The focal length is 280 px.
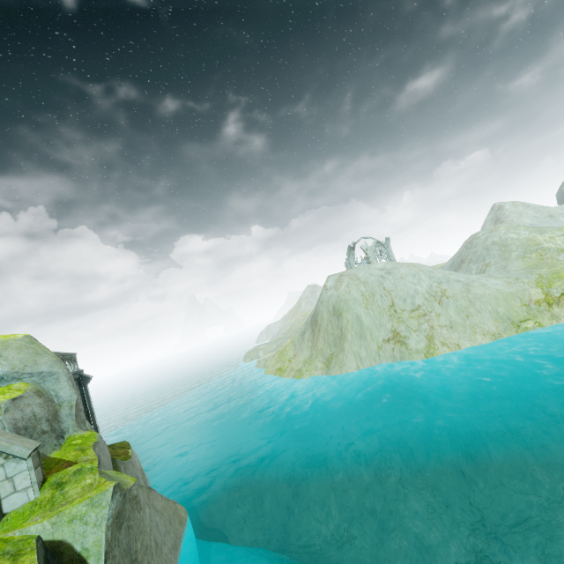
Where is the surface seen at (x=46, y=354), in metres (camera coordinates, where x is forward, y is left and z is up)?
(11.51, 9.62, -2.97)

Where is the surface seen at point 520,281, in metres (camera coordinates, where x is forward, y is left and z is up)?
(22.31, -18.86, 0.03)

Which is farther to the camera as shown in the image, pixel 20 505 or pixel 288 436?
pixel 288 436

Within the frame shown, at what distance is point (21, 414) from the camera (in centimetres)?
912

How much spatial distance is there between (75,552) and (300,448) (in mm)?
16835

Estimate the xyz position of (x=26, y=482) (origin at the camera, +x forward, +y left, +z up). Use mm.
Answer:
(6984, 6319, -4965)

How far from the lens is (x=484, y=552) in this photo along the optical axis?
12680mm

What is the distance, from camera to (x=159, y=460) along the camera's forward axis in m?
25.5

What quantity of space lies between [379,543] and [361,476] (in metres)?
3.19

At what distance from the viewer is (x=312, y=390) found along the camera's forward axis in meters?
25.7

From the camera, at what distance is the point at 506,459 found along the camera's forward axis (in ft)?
48.9

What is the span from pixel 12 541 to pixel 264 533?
1796 centimetres

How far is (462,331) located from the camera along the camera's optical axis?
70.8ft

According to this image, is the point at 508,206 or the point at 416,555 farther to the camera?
the point at 508,206

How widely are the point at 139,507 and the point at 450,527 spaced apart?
1458 cm

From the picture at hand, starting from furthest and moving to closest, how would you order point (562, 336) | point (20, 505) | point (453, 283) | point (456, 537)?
point (453, 283), point (562, 336), point (456, 537), point (20, 505)

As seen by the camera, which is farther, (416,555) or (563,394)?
(563,394)

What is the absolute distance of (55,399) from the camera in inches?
428

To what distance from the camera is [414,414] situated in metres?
18.4

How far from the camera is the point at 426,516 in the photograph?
14406mm

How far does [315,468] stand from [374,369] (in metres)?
8.92

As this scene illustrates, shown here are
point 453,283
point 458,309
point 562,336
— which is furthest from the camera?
point 453,283

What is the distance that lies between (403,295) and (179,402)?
42.6 meters
